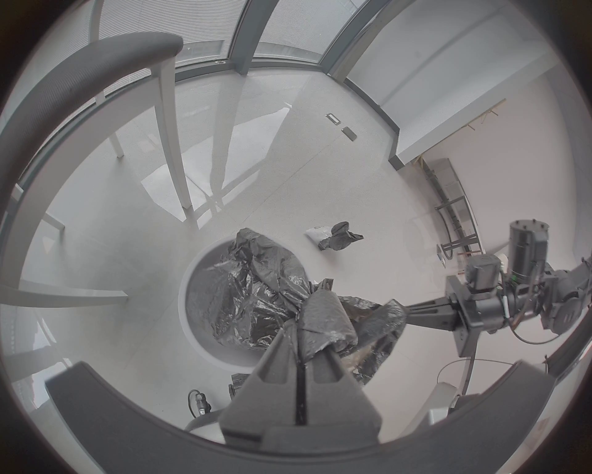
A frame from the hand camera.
more distant of pixel (364, 156) / pixel (297, 217) = pixel (364, 156)
pixel (229, 121) distance from lens (cm) = 60.2
camera depth of pixel (389, 151) (cm) = 139.0
pixel (364, 156) to pixel (340, 115) dist (cm) = 46.4
pixel (438, 253) camera depth (cm) = 127.3
